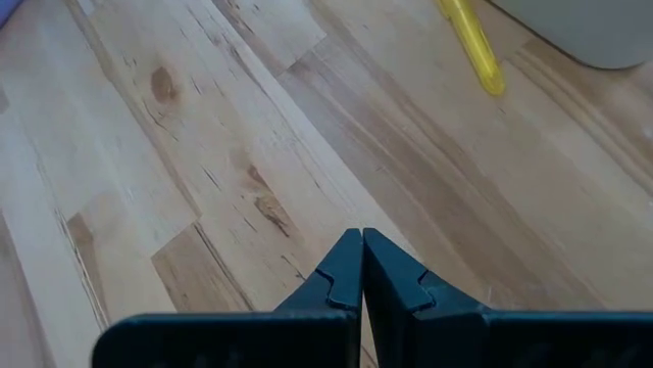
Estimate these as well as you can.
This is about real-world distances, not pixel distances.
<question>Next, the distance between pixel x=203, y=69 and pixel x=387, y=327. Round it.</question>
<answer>22 cm.</answer>
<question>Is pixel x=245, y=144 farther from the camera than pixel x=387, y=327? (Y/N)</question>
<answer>Y.</answer>
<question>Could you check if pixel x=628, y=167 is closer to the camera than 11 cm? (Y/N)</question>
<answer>N.</answer>
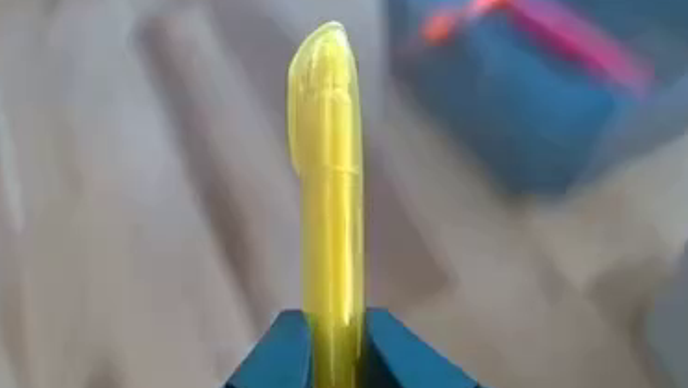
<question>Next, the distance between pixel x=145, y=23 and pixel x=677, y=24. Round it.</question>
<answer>29 cm.</answer>
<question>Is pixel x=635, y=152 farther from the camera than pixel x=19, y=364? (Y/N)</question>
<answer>Y.</answer>
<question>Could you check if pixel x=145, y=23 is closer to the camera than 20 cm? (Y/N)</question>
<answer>N.</answer>
